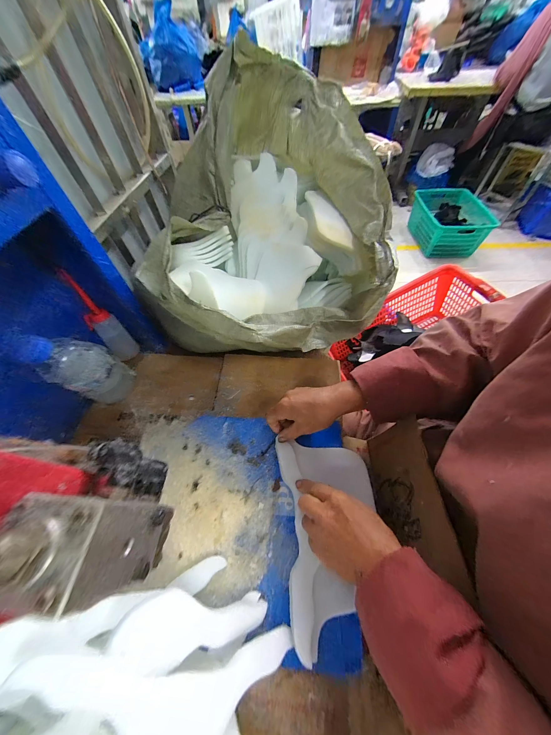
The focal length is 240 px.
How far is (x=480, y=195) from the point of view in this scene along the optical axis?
6.227 ft

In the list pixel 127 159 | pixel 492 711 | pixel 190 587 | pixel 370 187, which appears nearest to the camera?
pixel 492 711

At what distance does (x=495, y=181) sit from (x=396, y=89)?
105.4 cm

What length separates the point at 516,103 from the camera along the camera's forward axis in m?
1.510

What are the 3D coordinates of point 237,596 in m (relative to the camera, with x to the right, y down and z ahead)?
(-0.049, 0.296, 0.310)

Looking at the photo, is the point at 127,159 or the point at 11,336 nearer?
the point at 11,336

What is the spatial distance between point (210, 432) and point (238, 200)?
515 millimetres

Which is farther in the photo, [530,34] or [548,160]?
[548,160]

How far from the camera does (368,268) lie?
0.525 m

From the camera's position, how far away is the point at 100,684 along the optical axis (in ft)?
0.622

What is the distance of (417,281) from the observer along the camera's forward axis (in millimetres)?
904

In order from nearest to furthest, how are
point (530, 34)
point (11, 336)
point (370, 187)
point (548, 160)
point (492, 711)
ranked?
point (492, 711), point (11, 336), point (370, 187), point (530, 34), point (548, 160)

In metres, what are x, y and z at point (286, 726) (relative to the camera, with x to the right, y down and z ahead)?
(0.011, 0.381, 0.255)

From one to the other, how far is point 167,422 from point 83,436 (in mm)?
146

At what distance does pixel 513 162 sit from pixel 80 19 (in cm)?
269.5

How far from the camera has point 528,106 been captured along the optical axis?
1.505 meters

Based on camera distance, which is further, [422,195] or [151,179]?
[422,195]

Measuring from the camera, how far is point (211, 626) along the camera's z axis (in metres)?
0.253

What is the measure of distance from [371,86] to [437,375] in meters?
2.444

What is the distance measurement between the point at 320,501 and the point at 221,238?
568 millimetres

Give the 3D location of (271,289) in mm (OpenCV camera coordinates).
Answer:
(-10, -176, 541)

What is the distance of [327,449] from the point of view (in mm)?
397

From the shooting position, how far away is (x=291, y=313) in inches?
18.75
